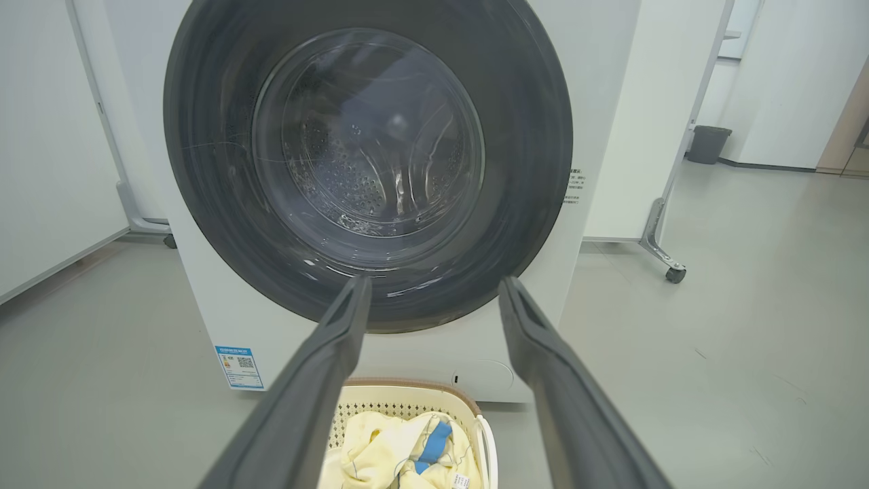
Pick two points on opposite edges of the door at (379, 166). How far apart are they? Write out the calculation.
Physical span ≈ 47.4 cm
Edges: (172, 166), (569, 166)
Span in pixels = 569 − 172 = 397 px
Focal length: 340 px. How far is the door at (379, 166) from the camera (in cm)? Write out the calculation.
Depth = focal length × physical span / span in pixels = 340 × 47.4 / 397 = 40.6 cm
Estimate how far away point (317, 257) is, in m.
0.49
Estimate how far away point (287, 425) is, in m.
0.06
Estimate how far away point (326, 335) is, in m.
0.08
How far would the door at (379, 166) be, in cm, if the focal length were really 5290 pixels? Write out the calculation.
Depth = focal length × physical span / span in pixels = 5290 × 47.4 / 397 = 631.6 cm
